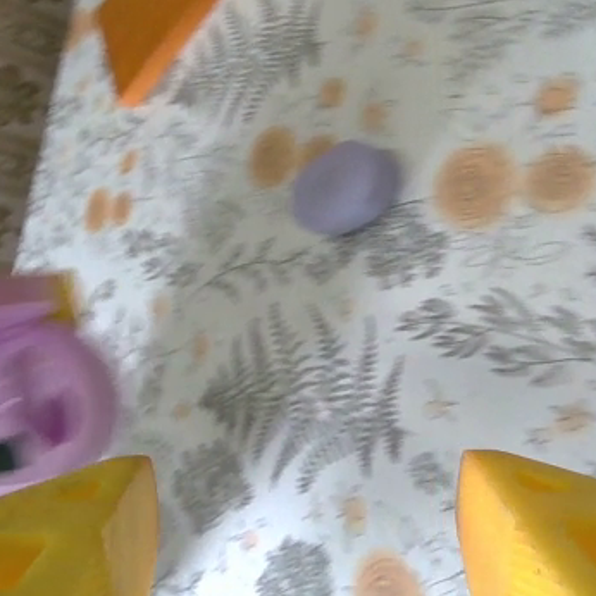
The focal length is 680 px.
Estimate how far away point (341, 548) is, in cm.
32.9
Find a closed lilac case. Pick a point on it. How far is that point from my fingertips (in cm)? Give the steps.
Where the fingertips would meet: at (308, 486), depth ~ 9.3 cm
Closed lilac case: at (347, 185), depth ~ 33.7 cm
Forward = object depth - fingertip depth = 33.7 - 9.3 = 24.4 cm
Right of the fingertips ~ 2.3 cm
Down from the fingertips ~ -5.8 cm
Distance = sqrt(forward**2 + right**2 + down**2) = sqrt(24.4**2 + 2.3**2 + (-5.8)**2) = 25.2 cm
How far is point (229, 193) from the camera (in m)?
0.446
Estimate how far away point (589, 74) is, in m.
0.285
